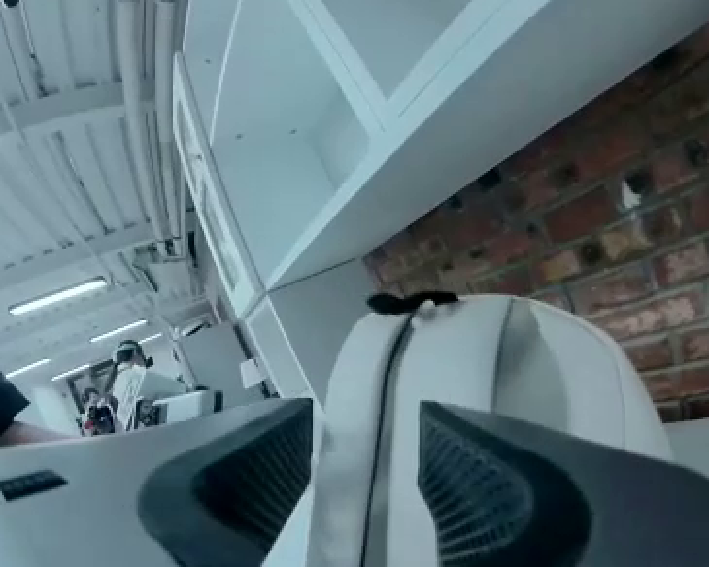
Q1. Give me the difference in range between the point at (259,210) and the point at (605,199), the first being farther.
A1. About 25.3 cm further away.

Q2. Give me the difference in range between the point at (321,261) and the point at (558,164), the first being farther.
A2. About 13.3 cm further away.

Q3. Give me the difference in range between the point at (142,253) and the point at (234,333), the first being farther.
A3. About 51.6 cm further away.

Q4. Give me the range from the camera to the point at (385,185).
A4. Depth: 24.7 cm.

